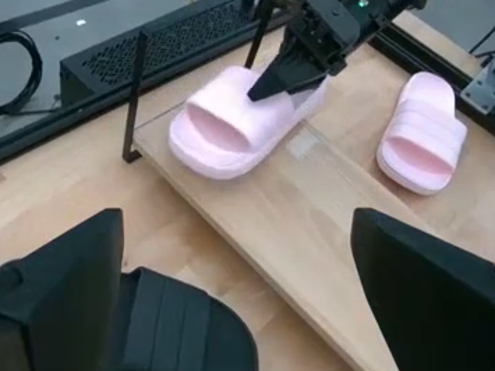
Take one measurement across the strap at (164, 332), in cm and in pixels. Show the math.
Actual span: about 6.4 cm
Opposite edges: (129, 328), (205, 337)
Span in pixels = sqrt((205 - 129)^2 + (337 - 328)^2) = 77 px
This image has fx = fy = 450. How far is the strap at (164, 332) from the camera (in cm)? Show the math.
Depth = focal length * actual span / span in pixels = 450 * 6.4 / 77 = 37.4 cm
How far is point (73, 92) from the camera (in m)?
1.030
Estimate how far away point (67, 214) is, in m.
0.467
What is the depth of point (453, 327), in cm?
7.1
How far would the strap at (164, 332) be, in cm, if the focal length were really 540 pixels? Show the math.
Depth = focal length * actual span / span in pixels = 540 * 6.4 / 77 = 44.9 cm
